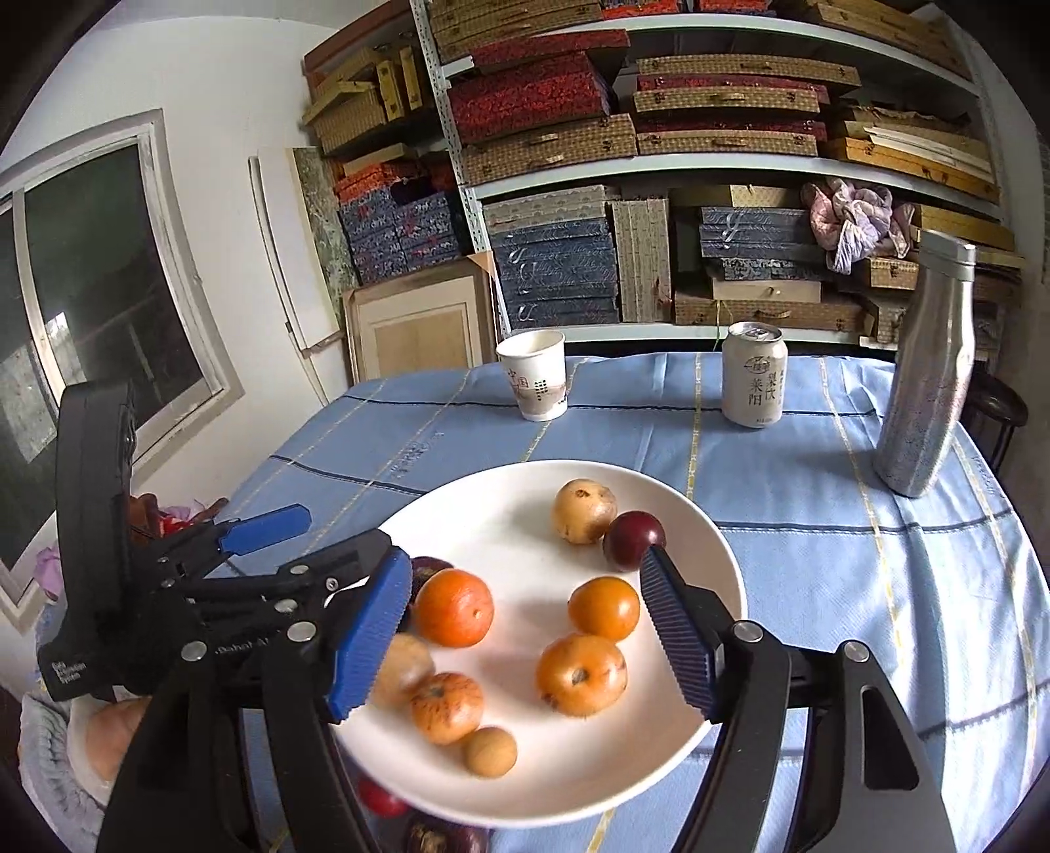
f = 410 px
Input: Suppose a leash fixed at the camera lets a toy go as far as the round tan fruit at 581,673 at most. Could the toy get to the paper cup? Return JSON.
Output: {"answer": "no"}
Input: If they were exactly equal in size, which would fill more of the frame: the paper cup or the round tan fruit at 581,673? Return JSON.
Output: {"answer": "the round tan fruit"}
